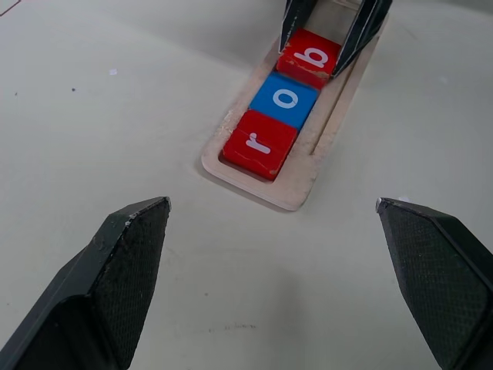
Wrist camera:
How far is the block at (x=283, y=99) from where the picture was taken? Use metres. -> 0.173 m
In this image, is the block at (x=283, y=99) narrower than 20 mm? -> No
